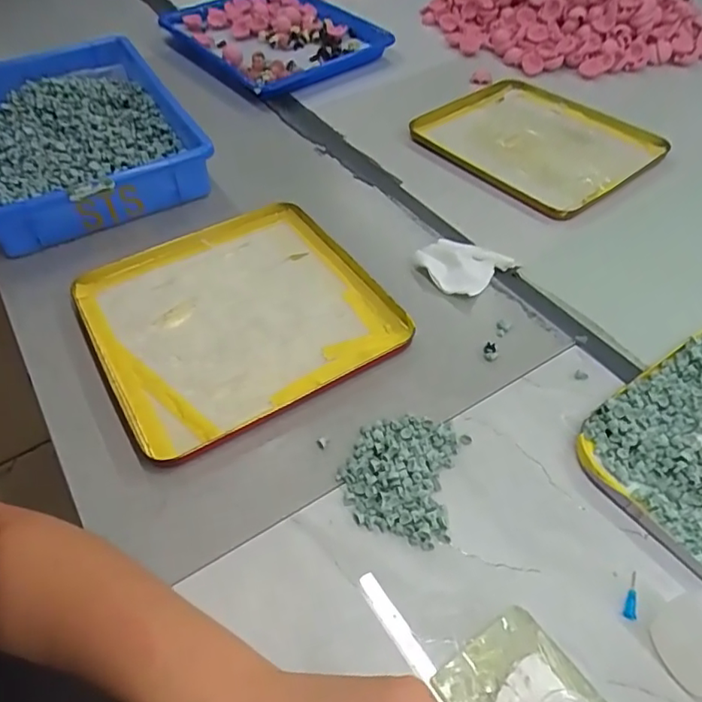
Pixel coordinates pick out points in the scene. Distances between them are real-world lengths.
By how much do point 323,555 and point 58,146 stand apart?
0.634 m

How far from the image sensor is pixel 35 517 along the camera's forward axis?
34.1 centimetres

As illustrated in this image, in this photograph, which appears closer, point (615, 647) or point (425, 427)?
point (615, 647)

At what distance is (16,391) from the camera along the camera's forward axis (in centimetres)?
195.7

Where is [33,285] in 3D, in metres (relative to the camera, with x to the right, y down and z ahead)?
(-0.328, -0.067, 0.586)

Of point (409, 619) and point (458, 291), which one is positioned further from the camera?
point (458, 291)

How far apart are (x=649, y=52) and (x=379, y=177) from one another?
18.07 inches

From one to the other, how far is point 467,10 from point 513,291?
0.616 meters

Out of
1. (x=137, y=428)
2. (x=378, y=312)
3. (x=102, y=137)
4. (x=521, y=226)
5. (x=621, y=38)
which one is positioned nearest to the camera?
(x=137, y=428)

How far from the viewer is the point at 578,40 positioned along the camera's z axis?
80.9 cm

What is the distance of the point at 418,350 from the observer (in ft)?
1.588

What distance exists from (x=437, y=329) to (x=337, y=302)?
0.093 metres

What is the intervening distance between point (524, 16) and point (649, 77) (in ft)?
0.687

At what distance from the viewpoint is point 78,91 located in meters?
0.812

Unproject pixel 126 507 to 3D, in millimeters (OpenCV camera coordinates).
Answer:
(-158, 110, 399)

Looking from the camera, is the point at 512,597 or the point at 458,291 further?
the point at 458,291

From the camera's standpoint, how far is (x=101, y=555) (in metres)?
0.312

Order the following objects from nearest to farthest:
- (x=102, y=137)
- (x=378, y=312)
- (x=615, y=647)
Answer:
(x=615, y=647)
(x=378, y=312)
(x=102, y=137)

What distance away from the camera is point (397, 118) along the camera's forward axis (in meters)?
0.801

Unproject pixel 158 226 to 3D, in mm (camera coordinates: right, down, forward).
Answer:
(-218, -141, 645)

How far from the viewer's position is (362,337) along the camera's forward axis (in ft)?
1.610

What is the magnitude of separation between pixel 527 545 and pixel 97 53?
85.9cm

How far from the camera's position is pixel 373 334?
1.626 feet
